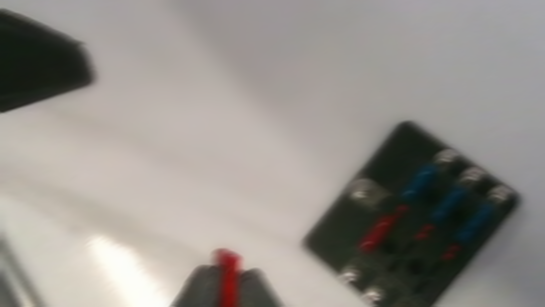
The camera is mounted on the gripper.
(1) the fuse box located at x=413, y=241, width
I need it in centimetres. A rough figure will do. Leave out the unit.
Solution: 7
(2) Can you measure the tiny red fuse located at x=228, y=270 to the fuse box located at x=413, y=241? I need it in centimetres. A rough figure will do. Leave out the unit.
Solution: 14
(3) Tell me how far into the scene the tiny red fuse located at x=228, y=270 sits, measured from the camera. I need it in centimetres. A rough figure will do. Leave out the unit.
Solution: 14
